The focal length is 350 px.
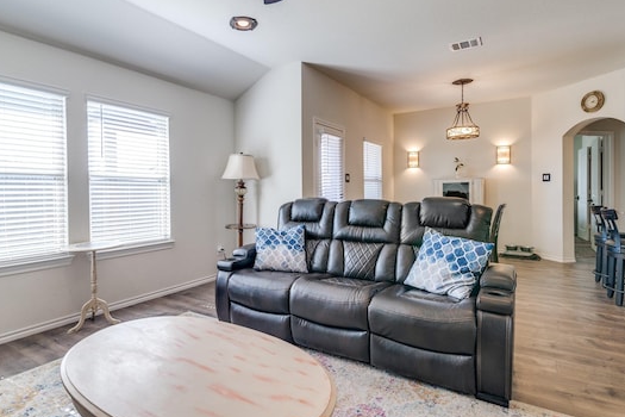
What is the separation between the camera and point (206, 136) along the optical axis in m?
4.58

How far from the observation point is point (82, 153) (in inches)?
128

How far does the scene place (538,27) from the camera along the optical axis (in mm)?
3534

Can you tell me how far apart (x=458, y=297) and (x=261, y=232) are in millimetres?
1741

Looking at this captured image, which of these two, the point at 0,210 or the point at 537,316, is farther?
the point at 537,316

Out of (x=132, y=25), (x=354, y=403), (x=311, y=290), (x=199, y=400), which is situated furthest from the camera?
(x=132, y=25)

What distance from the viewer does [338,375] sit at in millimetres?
2348

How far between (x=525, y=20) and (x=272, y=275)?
3.30 metres

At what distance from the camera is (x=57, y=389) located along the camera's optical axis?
83.3 inches

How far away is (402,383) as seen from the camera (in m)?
2.28

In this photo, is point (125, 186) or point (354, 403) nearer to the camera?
point (354, 403)

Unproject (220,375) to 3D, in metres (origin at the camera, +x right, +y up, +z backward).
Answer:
(-0.38, -0.68, -1.43)

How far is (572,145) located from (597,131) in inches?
48.5

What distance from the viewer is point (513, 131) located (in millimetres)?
6318

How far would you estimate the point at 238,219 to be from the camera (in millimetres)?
4946

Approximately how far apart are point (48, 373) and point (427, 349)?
249 centimetres

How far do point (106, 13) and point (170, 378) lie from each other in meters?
3.03

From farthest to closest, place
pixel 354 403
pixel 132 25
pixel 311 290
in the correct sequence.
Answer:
pixel 132 25 → pixel 311 290 → pixel 354 403

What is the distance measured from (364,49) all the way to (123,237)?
340 cm

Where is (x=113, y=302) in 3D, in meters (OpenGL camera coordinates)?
(-2.08, -0.97, -3.55)

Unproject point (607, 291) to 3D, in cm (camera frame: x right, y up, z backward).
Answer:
(321, -90, -408)

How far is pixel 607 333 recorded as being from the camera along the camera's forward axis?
3093 millimetres
